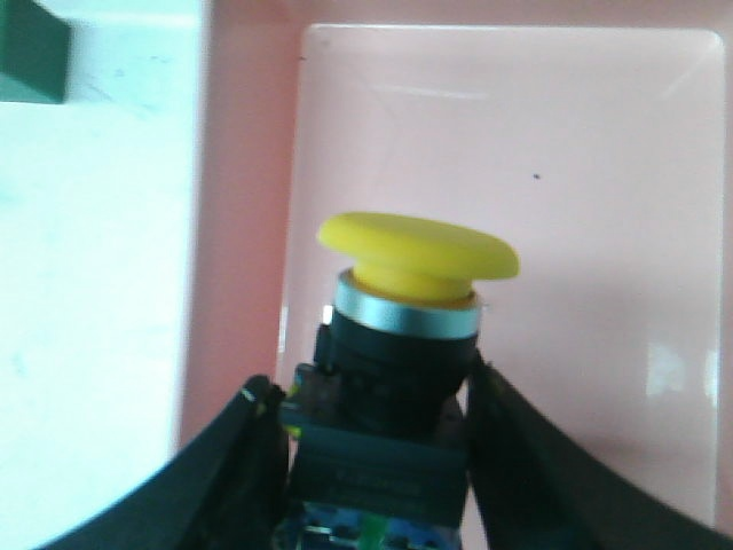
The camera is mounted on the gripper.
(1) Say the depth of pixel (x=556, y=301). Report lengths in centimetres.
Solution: Approximately 28.6 cm
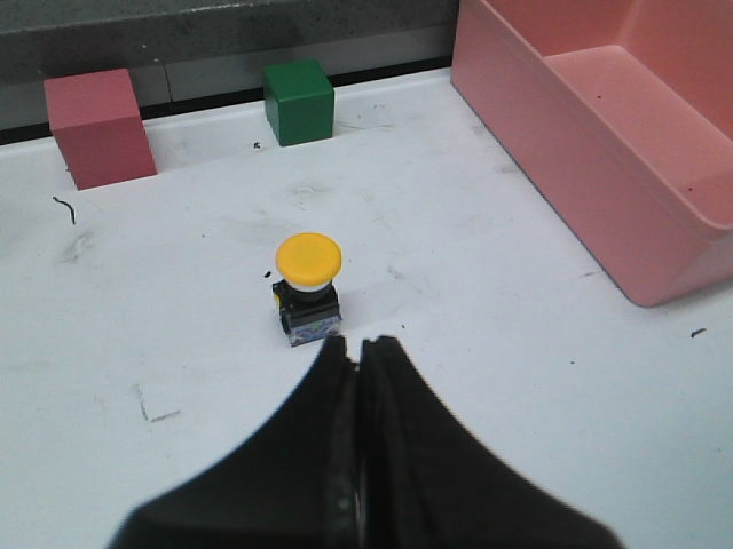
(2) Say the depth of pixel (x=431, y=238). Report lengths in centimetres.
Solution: Approximately 43.2 cm
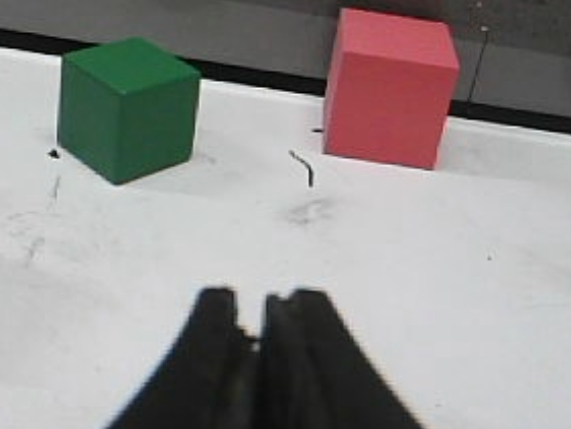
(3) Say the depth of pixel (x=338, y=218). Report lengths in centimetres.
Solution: Approximately 46.9 cm
